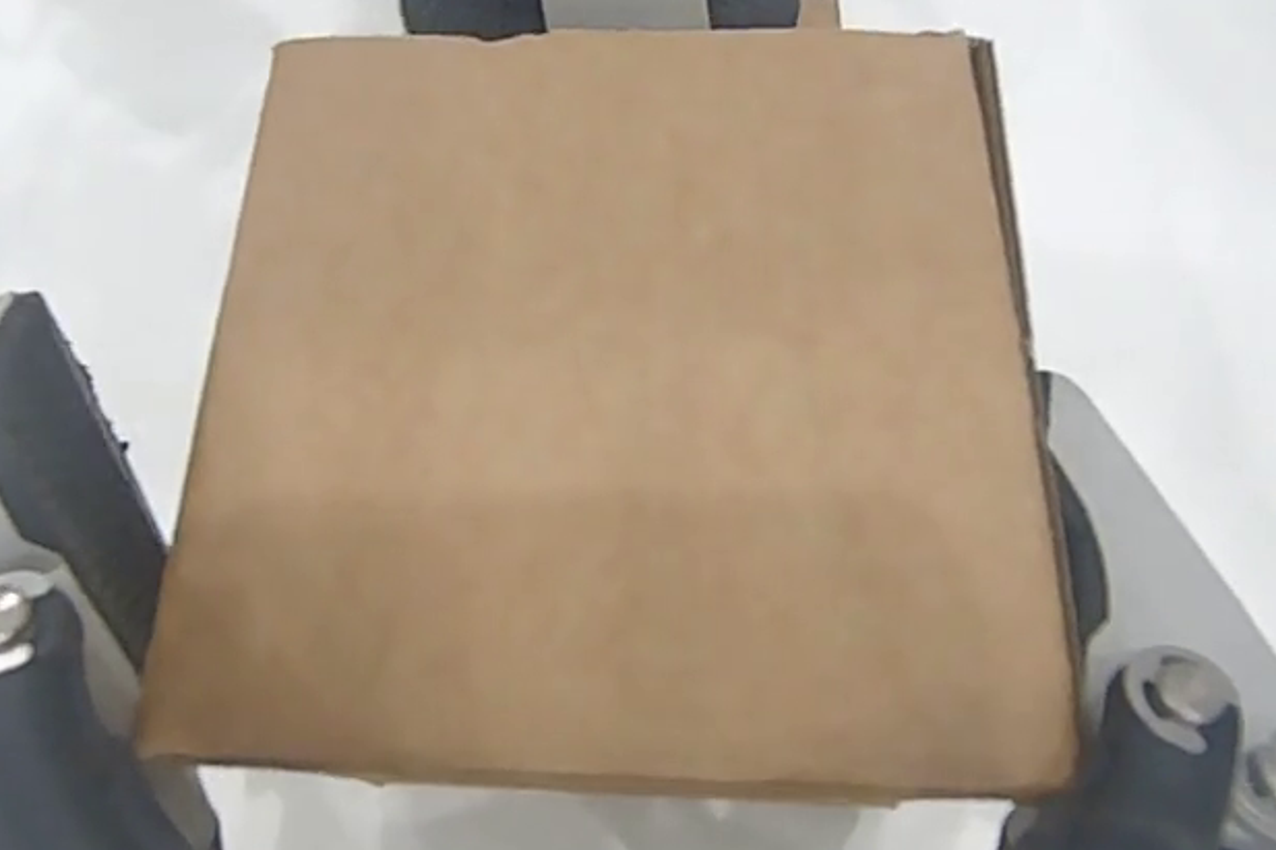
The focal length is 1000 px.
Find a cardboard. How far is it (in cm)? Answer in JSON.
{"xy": [617, 447], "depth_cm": 9.2}
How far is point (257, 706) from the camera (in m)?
0.085
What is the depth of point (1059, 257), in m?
0.189
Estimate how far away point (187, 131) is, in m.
0.213
